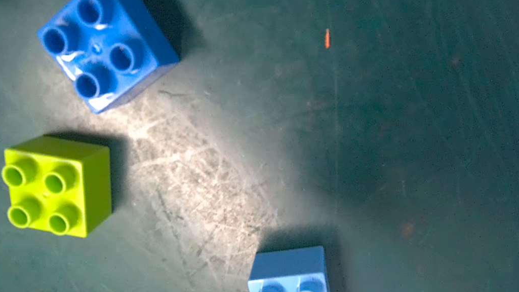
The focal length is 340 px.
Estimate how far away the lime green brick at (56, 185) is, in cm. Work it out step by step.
True size ≈ 3.6 cm
Edge pixels: (53, 232), (61, 138)
Size in the image = √((61 − 53)² + (232 − 138)²) = 94 px
Distance from the camera = focal length × true size ÷ size in the image = 340 × 3.6 ÷ 94 = 13.0 cm
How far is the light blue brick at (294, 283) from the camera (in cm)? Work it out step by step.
True size ≈ 3.2 cm
Edge pixels: (248, 289), (327, 280)
Size in the image = √((327 − 248)² + (289 − 280)²) = 80 px
Distance from the camera = focal length × true size ÷ size in the image = 340 × 3.2 ÷ 80 = 13.6 cm
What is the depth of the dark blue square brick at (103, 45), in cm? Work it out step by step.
True size ≈ 3.5 cm
Edge pixels: (65, 73), (149, 12)
Size in the image = √((149 − 65)² + (73 − 12)²) = 104 px
Distance from the camera = focal length × true size ÷ size in the image = 340 × 3.5 ÷ 104 = 11.4 cm
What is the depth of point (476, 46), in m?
0.12
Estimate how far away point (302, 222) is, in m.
0.15
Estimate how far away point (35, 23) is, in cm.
13.4
